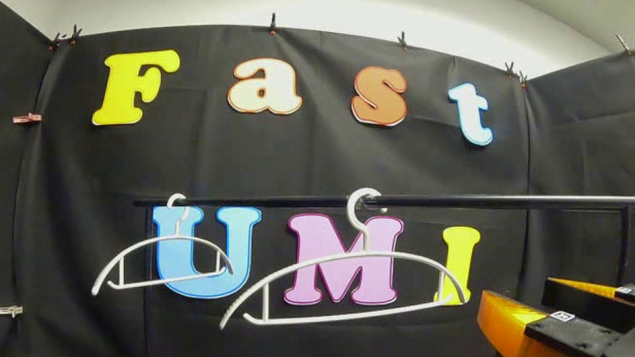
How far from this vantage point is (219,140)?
0.99 metres

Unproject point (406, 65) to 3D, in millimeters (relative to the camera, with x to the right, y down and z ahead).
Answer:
(356, -496, 1178)

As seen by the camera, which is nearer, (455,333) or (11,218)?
(11,218)

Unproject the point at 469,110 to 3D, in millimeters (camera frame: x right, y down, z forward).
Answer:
(561, -291, 1097)

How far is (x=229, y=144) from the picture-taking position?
0.99m

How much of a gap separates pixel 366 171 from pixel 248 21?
2.607 feet

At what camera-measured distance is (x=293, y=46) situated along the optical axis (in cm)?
113.8

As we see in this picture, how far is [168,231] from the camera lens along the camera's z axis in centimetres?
87.8

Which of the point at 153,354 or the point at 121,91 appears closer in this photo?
the point at 153,354

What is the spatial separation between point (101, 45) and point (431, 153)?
4.235ft

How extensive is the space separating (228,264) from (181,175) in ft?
1.19

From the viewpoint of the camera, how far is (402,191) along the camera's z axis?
3.389 feet

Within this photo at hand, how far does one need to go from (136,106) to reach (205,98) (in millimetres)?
236

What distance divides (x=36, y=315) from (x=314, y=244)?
950mm

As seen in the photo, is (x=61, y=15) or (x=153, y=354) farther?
(x=61, y=15)

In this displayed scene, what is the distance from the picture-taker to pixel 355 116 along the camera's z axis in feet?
3.60

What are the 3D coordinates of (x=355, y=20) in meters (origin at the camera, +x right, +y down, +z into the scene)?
(0.187, -0.757, 1.241)

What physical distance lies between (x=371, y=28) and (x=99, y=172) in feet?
3.94

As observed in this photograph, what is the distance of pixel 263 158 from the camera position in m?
1.01

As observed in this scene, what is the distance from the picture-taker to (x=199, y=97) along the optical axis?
101.1 centimetres

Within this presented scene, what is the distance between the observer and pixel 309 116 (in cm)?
107.3
